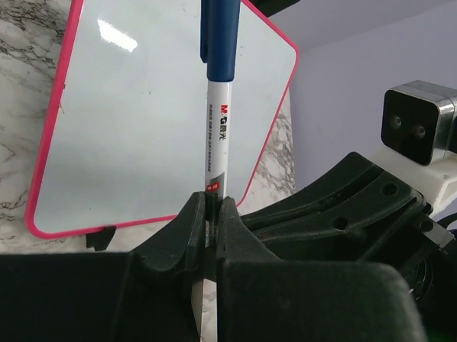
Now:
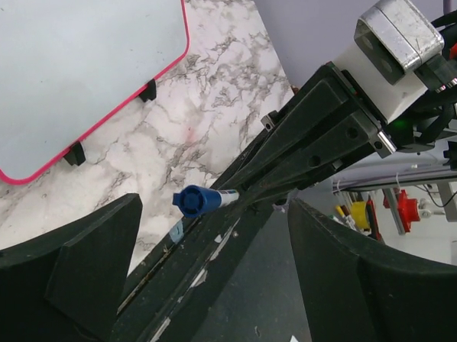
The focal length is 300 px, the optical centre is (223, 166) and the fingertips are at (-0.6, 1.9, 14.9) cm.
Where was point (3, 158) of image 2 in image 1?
[47, 200]
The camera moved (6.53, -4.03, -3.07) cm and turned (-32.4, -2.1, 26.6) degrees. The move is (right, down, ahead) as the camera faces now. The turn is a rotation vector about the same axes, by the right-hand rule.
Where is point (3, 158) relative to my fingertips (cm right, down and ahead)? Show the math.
Match in image 1: (47, 200)
Lens distortion: small
Corrected for the turn = (47, 200) rotated by (32.4, 2.1, -26.6) degrees = (52, 107)
Shift in y = 107 − 158 = -51 px
Pixels from centre = 107 − 166 = -59 px
Depth = (focal length × move down − pixels from centre × move ahead) / shift = (300 × (-4.03) − (-59) × (-3.07)) / (-51) = (-1209 − 181.13) / (-51) = -1390.13 / (-51) = 27.3 cm
Right of the camera ≈ -20.3 cm
Down from the camera ≈ -0.8 cm
From the fingertips = (right, down, depth) − fingertips = (-20.3, -0.8, 27.3) − (-0.6, 1.9, 14.9) = (-19.7, -2.7, 12.4) cm
Between the fingers? no
